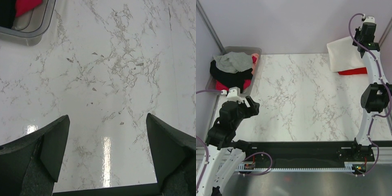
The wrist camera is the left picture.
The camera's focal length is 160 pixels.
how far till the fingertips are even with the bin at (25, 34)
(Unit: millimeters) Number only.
173
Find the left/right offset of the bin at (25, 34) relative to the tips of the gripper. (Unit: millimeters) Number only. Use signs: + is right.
-140
